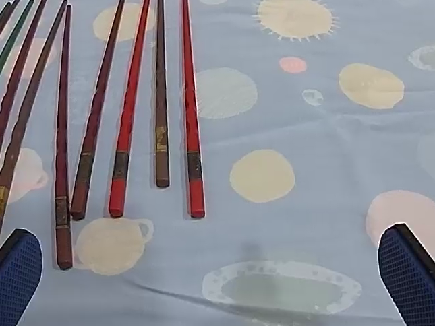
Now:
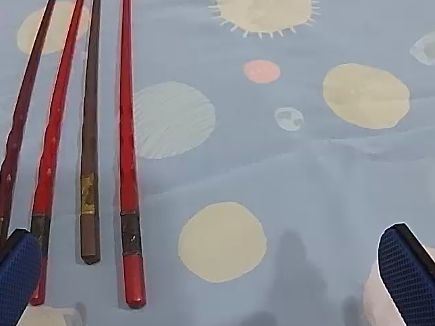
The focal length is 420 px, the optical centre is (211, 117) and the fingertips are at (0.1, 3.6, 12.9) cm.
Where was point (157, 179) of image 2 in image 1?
[215, 133]
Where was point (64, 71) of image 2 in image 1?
[137, 54]
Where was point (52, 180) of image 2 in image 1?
[130, 130]
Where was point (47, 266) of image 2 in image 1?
[126, 189]
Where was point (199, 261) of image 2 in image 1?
[246, 188]
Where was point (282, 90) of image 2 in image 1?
[308, 79]
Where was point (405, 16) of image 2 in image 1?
[406, 32]
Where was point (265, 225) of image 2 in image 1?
[294, 167]
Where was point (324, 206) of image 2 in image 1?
[337, 159]
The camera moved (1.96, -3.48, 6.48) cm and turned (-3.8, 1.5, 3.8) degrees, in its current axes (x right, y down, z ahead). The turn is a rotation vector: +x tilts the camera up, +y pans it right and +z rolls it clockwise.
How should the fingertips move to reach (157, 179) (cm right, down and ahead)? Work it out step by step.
In image 1: (215, 133)
Lens distortion: small
Without the rotation = (215, 133) rotated by (3.8, -1.5, -3.8) degrees = (204, 105)
Disparity in y = 105 − 179 = -74 px
Pixels from centre = 105 − 117 = -12 px
Depth = (focal length × move down − pixels from centre × move ahead) / disparity = (420 × (-3.48) − (-12) × 6.48) / (-74) = (-1461.6 − (-77.76)) / (-74) = -1383.84 / (-74) = 18.7 cm
Right of the camera = (x − centre x) × depth / focal length = (157 − 211) × 18.7 / 420 = -2.4 cm
Down from the camera = (y − centre y) × depth / focal length = (179 − 117) × 18.7 / 420 = 2.8 cm
From the fingertips = (right, down, depth) − fingertips = (-2.4, 2.8, 18.7) − (0.1, 3.6, 12.9) = (-2.5, -0.8, 5.8) cm
Between the fingers? no
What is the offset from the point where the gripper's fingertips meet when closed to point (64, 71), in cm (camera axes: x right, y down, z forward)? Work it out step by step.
In image 1: (137, 54)
Lens distortion: too large to triangulate
Estimated depth ≈ 22.7 cm
Right of the camera ≈ -8.4 cm
Down from the camera ≈ -2.6 cm
From the fingertips = (right, down, depth) − fingertips = (-8.4, -2.6, 22.7) − (0.1, 3.6, 12.9) = (-8.5, -6.2, 9.8) cm
Between the fingers? no
